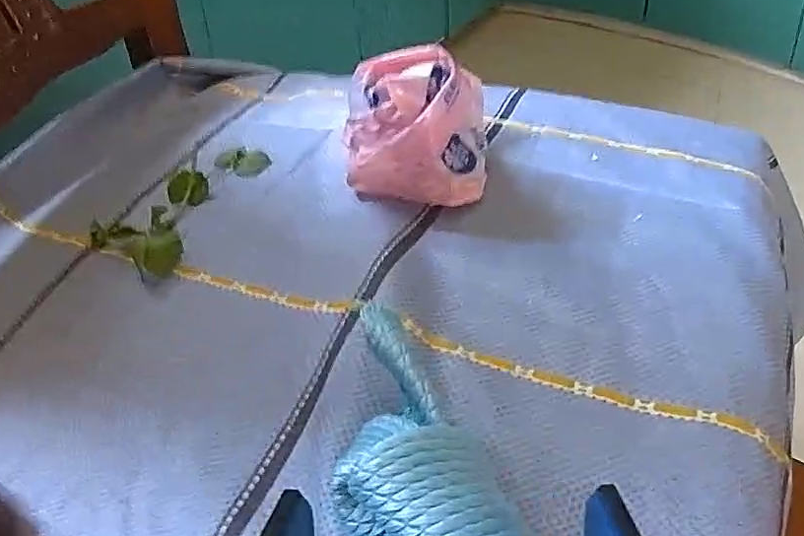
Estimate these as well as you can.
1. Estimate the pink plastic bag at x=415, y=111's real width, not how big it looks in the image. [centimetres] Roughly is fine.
6 cm
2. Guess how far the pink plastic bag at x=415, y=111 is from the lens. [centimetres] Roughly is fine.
24 cm
